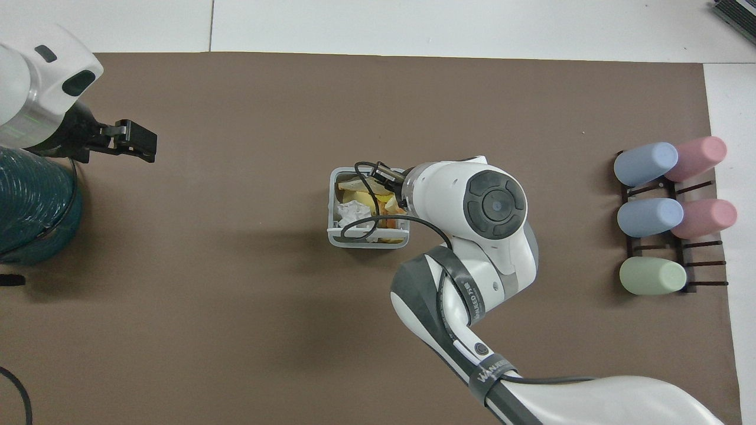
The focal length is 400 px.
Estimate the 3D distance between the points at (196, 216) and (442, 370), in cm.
61.3
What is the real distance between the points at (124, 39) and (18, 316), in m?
0.65
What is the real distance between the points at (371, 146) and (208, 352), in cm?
55.3
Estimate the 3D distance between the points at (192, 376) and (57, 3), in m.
0.92
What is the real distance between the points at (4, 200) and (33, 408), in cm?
41.3
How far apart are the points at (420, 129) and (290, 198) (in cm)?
32.6
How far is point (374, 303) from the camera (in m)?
0.85
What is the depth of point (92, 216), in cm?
86.9
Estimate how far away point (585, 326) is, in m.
0.85
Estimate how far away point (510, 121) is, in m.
0.92
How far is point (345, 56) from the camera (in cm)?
92.9
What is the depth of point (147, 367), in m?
0.82
